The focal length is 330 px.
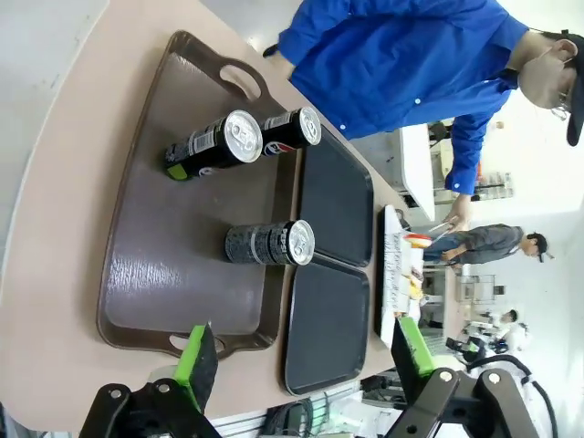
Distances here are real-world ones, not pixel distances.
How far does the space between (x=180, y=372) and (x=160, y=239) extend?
28.1cm

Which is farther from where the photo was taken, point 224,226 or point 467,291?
point 467,291

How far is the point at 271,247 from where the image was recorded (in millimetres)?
378

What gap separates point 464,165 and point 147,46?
2.643 feet

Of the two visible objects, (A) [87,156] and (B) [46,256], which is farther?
(A) [87,156]

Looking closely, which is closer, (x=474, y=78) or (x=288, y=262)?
(x=288, y=262)

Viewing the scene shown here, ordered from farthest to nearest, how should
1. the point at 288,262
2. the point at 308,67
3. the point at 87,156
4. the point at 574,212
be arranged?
the point at 574,212 → the point at 308,67 → the point at 288,262 → the point at 87,156

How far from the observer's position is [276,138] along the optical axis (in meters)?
0.425

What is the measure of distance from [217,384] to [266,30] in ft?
5.582

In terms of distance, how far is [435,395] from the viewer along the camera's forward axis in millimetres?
77

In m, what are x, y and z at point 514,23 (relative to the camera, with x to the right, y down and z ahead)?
(0.464, -0.419, 0.484)

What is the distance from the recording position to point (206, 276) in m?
0.410

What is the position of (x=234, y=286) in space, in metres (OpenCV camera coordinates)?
(-0.080, 0.086, 0.447)

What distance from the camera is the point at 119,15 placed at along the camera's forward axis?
0.311 m

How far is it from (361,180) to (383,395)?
1828 mm

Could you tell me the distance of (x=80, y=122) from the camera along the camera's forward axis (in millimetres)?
283

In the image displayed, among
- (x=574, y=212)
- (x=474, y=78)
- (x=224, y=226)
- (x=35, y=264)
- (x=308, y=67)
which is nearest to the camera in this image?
(x=35, y=264)

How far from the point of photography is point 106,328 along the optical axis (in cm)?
28.7

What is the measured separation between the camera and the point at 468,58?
0.555 meters

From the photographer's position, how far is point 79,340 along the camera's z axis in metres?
0.267

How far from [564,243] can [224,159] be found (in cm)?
373.6

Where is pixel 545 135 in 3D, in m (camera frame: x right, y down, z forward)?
(2.755, -0.960, 2.755)

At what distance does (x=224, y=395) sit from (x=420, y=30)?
28.96 inches
